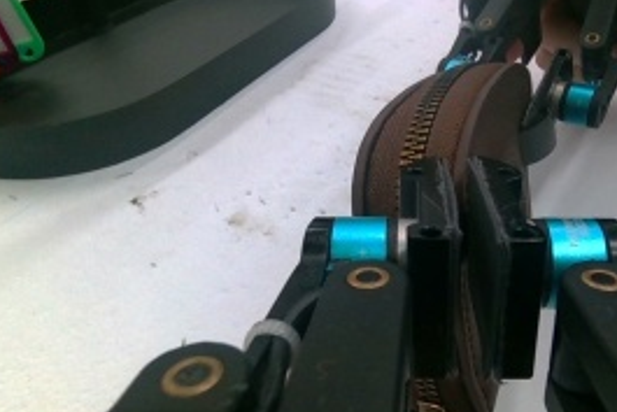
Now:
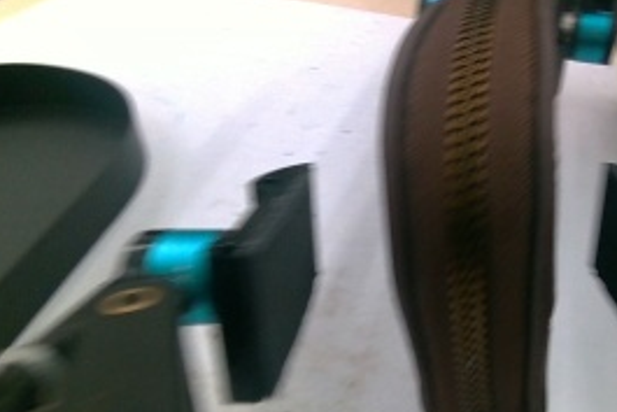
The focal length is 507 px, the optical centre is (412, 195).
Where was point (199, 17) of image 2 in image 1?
out of view
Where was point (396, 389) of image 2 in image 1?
hidden
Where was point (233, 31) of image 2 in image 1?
out of view
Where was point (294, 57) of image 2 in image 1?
out of view
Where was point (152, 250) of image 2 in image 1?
on the gripper
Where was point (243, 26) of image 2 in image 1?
out of view
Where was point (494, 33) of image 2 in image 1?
moved
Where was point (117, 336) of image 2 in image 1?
on the gripper
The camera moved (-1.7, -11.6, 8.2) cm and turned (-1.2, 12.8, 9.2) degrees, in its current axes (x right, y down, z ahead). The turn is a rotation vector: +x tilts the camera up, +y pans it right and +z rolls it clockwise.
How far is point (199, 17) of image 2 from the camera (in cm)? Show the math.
Same point in image 1: out of view, so can't triangulate
Estimated depth ≈ 44.0 cm
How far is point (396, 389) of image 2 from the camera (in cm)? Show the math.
Same point in image 1: hidden, so can't triangulate
Estimated depth ≈ 20.7 cm
